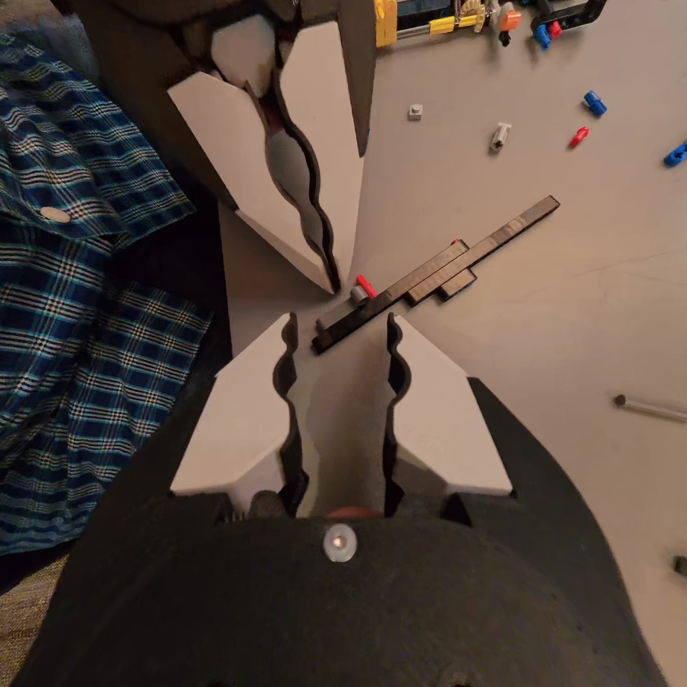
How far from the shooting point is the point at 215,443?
0.070m

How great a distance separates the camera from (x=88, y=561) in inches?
1.96

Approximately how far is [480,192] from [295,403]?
16.7cm

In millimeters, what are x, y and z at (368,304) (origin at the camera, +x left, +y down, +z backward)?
(-14, -22, -163)

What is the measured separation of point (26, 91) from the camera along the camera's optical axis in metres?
0.215

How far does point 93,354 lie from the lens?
19.5 cm

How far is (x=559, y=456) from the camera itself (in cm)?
14.0

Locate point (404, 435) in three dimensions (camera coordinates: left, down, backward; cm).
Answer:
(-1.5, 2.3, -7.3)

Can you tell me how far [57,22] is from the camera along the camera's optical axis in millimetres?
253

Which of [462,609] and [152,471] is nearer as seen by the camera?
[462,609]

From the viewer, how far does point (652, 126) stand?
0.568 ft

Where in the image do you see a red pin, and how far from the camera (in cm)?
(579, 136), 17.1 cm

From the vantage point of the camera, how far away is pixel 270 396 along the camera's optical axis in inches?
3.30

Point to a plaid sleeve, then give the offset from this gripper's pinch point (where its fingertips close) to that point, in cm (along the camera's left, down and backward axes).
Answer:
(93, 260), offset (13.8, -3.1, -0.6)

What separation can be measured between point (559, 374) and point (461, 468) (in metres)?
0.118

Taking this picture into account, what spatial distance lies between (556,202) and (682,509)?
0.163 m

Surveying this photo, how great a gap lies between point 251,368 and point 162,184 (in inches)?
10.37

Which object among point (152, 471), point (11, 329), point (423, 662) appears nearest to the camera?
point (423, 662)

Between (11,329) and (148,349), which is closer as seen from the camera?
(11,329)
